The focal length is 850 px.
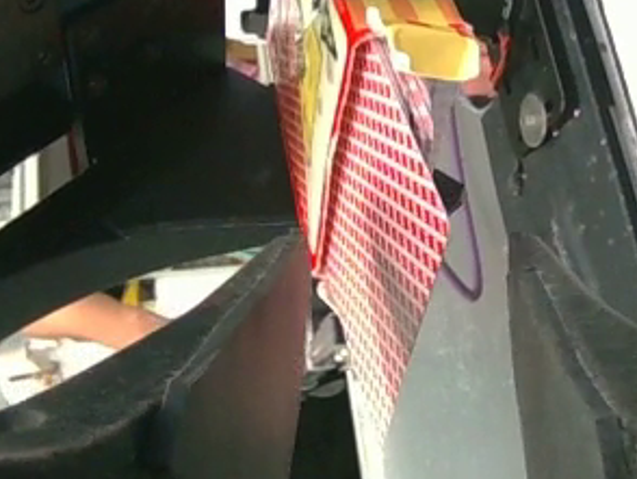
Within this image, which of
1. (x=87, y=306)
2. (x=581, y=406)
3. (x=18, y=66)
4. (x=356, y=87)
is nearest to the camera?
(x=581, y=406)

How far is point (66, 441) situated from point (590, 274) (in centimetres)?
38.2

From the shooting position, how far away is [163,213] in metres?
0.202

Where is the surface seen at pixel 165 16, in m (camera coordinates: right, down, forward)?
(-0.037, -0.055, 0.210)

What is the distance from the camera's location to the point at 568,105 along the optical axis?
42.3cm

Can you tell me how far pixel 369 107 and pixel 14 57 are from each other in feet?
0.260

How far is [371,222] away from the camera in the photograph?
15.6 centimetres

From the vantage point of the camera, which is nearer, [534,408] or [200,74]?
[534,408]

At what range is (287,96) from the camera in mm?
213

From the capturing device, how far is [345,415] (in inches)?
45.56

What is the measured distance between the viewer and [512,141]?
0.492 meters

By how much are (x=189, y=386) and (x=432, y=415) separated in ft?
2.042

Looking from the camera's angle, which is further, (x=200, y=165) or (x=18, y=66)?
(x=200, y=165)

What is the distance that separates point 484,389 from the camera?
1.888 feet

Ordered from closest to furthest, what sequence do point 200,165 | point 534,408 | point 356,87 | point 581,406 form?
point 581,406
point 534,408
point 356,87
point 200,165

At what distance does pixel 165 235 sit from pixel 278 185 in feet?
0.094

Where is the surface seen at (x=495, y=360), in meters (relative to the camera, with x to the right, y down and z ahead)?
(0.115, 0.079, 0.554)

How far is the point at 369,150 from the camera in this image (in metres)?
0.150

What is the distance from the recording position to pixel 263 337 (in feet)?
0.357

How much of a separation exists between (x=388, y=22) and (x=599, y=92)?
0.299 m

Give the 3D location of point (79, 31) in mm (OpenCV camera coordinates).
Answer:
(-52, -46, 190)

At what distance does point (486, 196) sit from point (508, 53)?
3.97 inches

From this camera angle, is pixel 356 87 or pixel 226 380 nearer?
pixel 226 380
